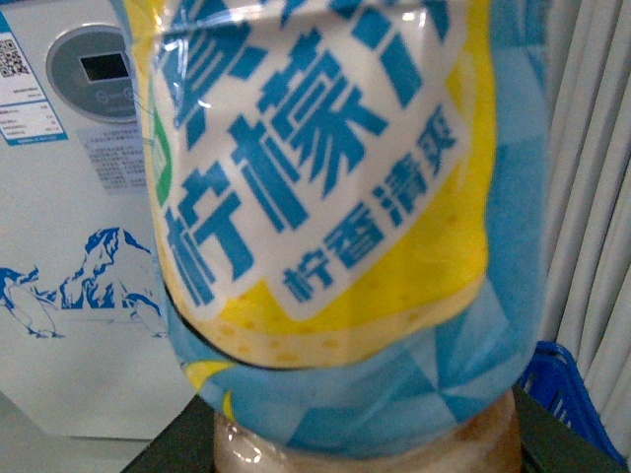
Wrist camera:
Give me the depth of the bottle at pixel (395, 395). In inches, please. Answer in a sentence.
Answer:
The bottle at pixel (395, 395) lies at roughly 2.8 inches from the camera.
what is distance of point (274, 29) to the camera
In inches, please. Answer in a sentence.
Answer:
The distance from the camera to point (274, 29) is 2.4 inches.
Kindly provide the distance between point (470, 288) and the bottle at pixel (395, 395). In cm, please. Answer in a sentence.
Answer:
The distance from point (470, 288) to the bottle at pixel (395, 395) is 2.4 centimeters.
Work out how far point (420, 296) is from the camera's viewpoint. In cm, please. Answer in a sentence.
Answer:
In this image, the depth of point (420, 296) is roughly 7.0 centimeters.
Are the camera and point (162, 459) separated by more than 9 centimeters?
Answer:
no
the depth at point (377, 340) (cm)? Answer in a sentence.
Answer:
The camera is separated from point (377, 340) by 6.9 centimeters.
